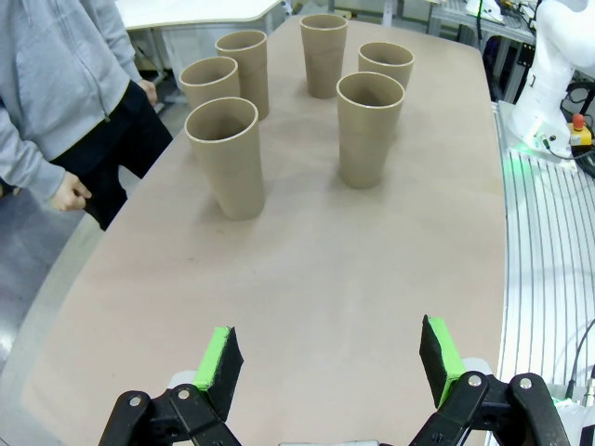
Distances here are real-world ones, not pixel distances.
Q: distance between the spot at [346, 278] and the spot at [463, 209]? about 22.3 centimetres
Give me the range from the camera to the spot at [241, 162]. about 38.3 centimetres
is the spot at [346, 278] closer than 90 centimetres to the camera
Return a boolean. true
